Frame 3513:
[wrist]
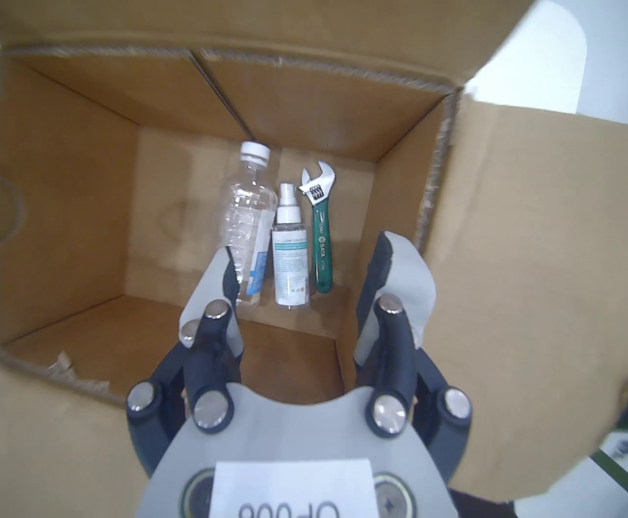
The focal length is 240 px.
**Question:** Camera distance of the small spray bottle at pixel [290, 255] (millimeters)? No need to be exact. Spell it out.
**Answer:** two hundred sixty millimetres

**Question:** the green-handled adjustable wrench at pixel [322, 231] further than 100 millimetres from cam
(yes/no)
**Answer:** yes

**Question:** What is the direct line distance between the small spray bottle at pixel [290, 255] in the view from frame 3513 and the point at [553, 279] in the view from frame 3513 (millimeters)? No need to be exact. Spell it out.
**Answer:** two hundred nine millimetres

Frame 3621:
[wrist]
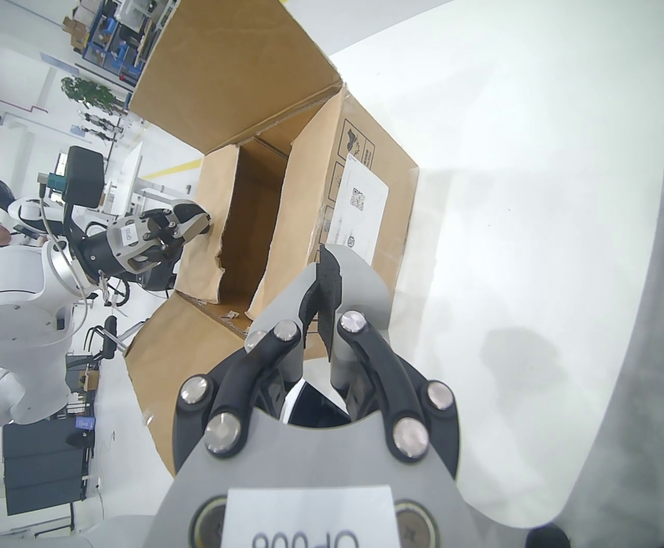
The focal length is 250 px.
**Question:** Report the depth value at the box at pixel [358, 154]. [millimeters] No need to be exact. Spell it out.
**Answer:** two hundred thirty-one millimetres

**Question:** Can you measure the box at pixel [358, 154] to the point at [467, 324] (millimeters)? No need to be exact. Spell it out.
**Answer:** two hundred four millimetres

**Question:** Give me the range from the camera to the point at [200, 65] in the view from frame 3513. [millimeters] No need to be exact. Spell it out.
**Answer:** one hundred forty-four millimetres

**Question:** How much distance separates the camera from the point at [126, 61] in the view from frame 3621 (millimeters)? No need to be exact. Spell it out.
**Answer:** four thousand sixty-nine millimetres

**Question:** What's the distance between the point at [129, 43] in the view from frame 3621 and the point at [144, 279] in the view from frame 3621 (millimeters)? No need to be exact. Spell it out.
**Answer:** four thousand six hundred fifty-eight millimetres

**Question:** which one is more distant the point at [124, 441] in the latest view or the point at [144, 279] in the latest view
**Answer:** the point at [124, 441] in the latest view

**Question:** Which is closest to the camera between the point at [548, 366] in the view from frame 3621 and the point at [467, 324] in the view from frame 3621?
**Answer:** the point at [548, 366] in the view from frame 3621

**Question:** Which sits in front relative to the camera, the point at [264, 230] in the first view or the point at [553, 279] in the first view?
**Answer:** the point at [553, 279] in the first view

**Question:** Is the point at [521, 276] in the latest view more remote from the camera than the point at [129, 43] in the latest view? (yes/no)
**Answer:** no

